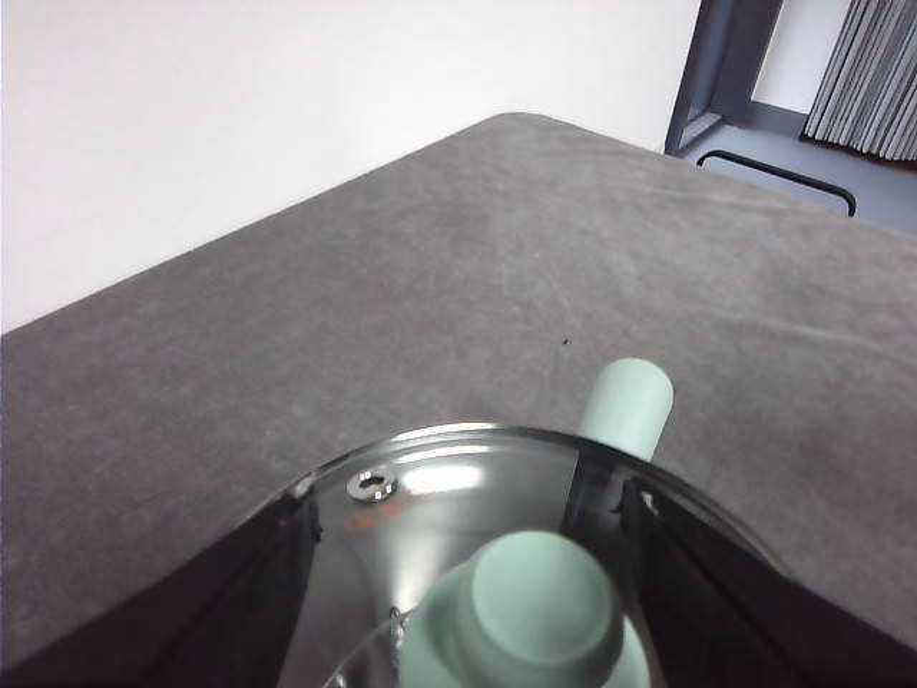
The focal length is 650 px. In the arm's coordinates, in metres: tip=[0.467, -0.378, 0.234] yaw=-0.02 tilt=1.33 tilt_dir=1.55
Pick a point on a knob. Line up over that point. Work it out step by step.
Knob: at (523, 617)
Spot straight below the gripper: (473, 543)
Gap right in the picture ≈ 0.008 m
Gap up in the picture ≈ -0.020 m
Picture right, in the arm's axes = (cos(yaw), sin(yaw)) = (cos(-0.02), sin(-0.02)) = (1.000, -0.020)
Picture up, in the arm's axes = (-sin(yaw), cos(yaw)) = (0.020, 1.000)
Move = gap right × picture right + gap up × picture up = 0.008 × (1.000, -0.020) + (-0.020) × (0.020, 1.000) = (0.008, -0.020) m
New position = tip + move = (0.467, -0.378) + (0.008, -0.020) = (0.475, -0.398) m
Length of the move = √(0.008² + (-0.020)²) = 0.022 m
Already lined up (within 0.02 m)? 0.022 ≥ 0.02, so no
